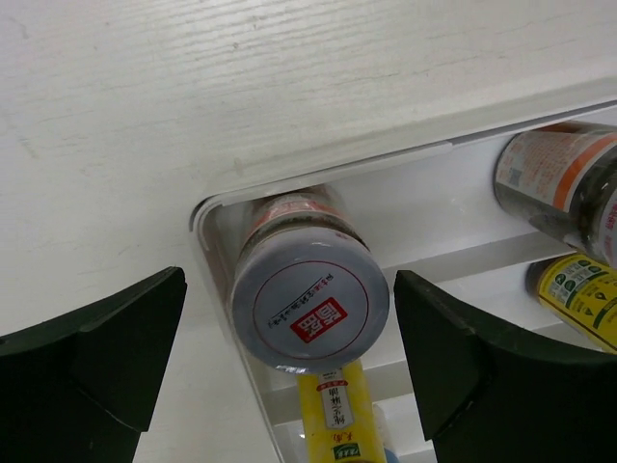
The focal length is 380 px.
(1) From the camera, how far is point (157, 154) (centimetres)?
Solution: 22.1
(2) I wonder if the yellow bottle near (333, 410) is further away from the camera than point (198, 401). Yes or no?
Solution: No.
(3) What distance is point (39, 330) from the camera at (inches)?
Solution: 3.4
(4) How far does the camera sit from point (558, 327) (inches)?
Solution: 10.9
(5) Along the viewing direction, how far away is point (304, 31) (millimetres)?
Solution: 201
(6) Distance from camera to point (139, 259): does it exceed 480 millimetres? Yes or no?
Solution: No.
